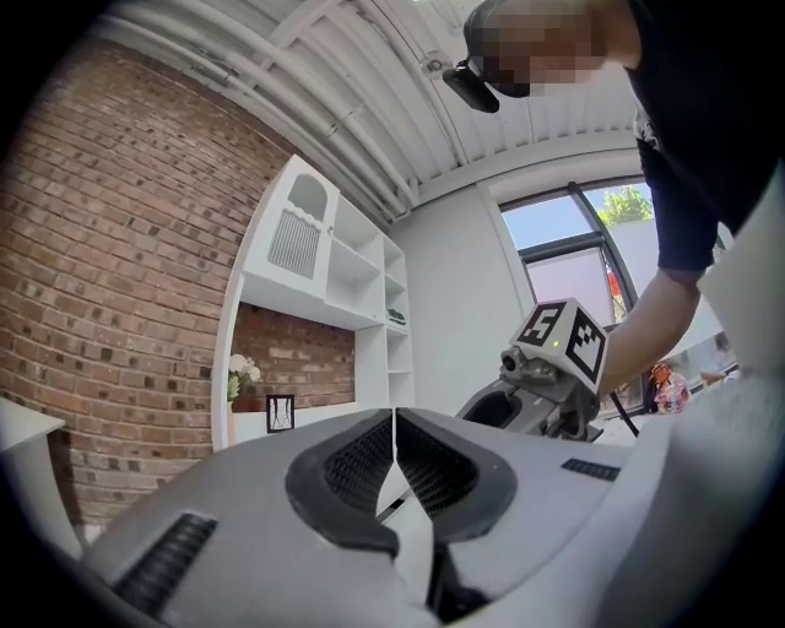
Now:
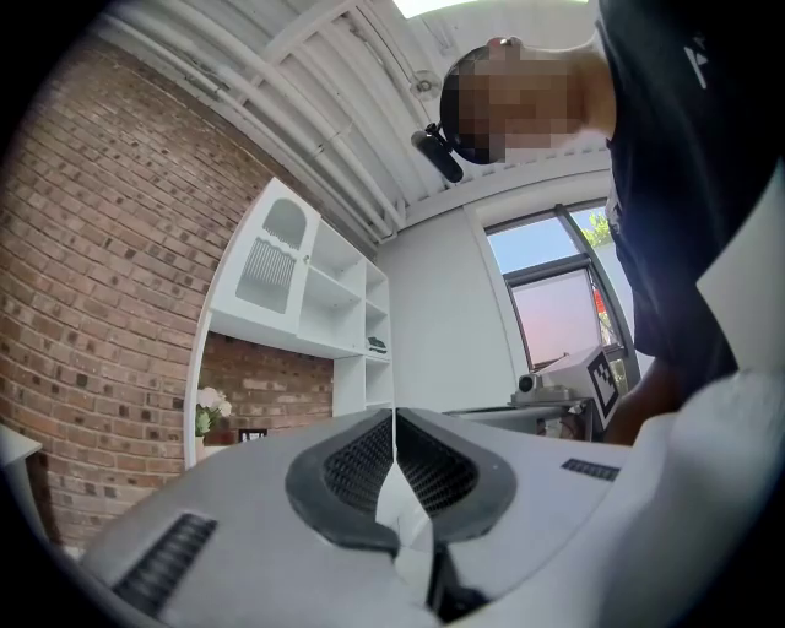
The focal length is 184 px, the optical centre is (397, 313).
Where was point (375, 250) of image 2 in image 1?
[389, 229]
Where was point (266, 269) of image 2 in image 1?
[294, 238]
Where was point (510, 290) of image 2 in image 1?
[525, 266]
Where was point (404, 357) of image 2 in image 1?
[422, 330]
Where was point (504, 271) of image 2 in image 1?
[519, 247]
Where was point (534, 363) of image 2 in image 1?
hidden
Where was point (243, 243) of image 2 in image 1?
[270, 214]
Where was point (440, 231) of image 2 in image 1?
[454, 208]
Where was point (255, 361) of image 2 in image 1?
[281, 330]
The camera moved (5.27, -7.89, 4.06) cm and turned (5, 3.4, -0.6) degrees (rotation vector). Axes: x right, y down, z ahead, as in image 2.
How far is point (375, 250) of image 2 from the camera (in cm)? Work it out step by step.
In image 1: (389, 229)
Lens distortion: small
Corrected for the turn = (389, 229) rotated by (-5, -3.4, 0.6) degrees = (379, 247)
Parallax in x = 379 − 375 = 4 px, too small to triangulate
Depth ≈ 226.8 cm
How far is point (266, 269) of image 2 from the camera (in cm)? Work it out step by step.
In image 1: (294, 238)
Lens distortion: too large to triangulate
Depth ≈ 60.6 cm
